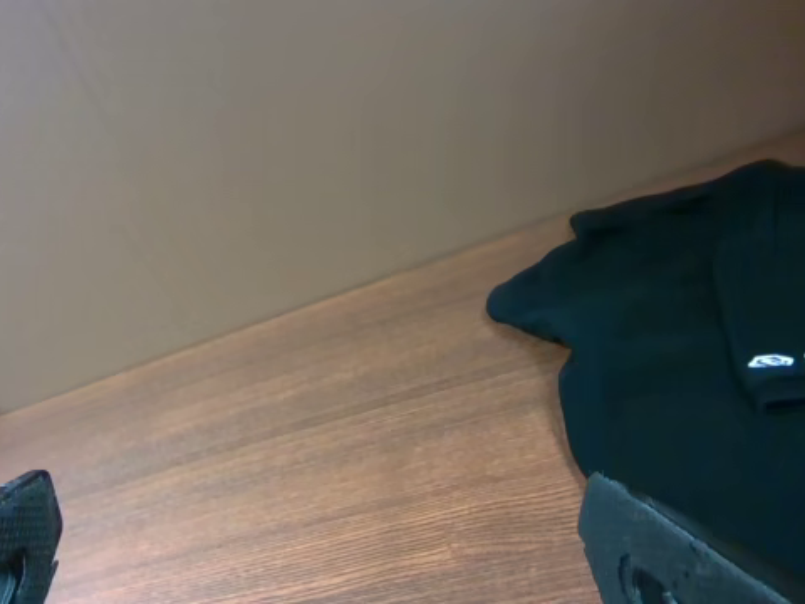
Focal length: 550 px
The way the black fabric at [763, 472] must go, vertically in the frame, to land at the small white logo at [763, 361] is up.
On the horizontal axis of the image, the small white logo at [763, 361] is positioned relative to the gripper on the right.
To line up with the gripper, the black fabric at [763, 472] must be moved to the left in this image.
